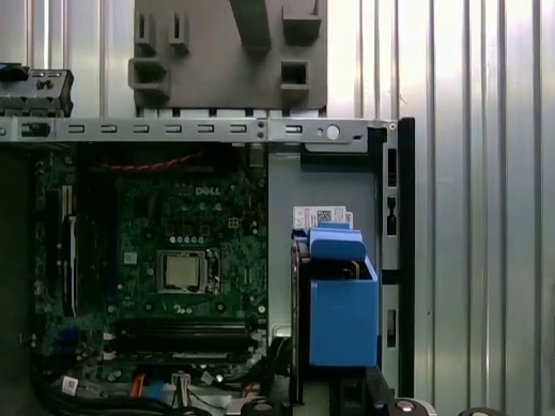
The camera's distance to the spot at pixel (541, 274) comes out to 449 mm.
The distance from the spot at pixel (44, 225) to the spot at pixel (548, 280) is 544 mm.
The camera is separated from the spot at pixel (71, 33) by 467 mm.
